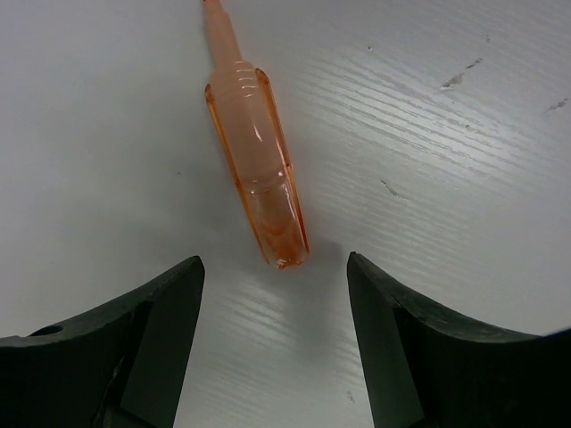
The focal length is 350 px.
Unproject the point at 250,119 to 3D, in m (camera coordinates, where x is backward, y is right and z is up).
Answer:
(-0.143, -0.015, 0.039)

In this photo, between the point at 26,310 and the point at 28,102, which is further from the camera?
the point at 26,310

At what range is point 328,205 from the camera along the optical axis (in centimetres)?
15.6

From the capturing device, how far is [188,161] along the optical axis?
156 millimetres

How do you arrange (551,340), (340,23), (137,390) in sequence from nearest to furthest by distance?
(551,340) → (137,390) → (340,23)

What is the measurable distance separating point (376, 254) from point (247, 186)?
0.066 m

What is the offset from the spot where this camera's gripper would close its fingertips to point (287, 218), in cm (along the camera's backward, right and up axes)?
(-0.2, 0.5, 1.8)

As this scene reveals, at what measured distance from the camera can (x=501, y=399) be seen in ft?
0.158

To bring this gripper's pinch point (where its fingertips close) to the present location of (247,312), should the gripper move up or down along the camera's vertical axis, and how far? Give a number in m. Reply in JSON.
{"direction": "down", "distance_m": 0.027}

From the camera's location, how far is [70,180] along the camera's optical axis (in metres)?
0.160

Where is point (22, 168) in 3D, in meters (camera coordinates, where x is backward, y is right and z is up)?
(-0.160, -0.122, 0.022)

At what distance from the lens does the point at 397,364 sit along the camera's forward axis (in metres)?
0.083

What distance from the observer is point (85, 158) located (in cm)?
15.8

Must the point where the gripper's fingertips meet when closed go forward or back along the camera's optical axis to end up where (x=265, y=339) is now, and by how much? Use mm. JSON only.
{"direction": "forward", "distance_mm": 23}

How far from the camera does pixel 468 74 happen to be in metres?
0.142

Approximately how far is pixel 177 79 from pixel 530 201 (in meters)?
0.160

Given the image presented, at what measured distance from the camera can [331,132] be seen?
15.0 cm

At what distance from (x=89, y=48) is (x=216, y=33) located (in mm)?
56

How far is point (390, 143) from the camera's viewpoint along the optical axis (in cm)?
14.9

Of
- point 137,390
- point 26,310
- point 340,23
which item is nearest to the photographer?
point 137,390

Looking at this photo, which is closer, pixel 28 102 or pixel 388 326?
pixel 388 326

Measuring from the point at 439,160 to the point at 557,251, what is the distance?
6.8 centimetres

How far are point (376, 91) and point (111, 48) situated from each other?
11.3 centimetres

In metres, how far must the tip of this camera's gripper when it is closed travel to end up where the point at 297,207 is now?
0.026

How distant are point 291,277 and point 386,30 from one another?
4.43 inches

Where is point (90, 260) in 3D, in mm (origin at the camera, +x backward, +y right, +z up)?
(-168, -95, -21)

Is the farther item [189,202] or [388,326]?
[189,202]
